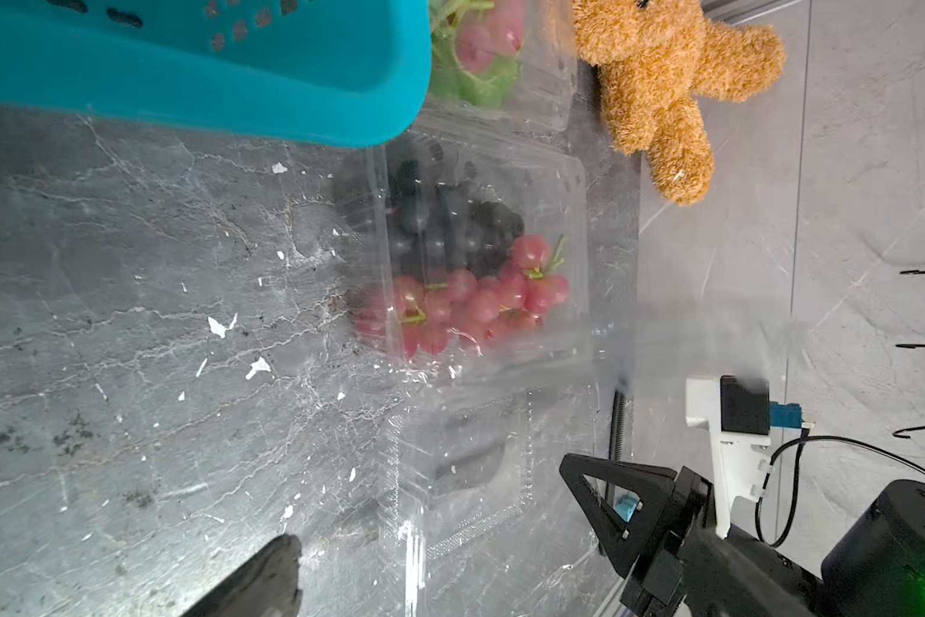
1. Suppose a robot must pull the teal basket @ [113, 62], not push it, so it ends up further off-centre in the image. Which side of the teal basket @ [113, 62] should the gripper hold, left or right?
Left
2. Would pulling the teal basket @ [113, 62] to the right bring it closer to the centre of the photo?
Yes
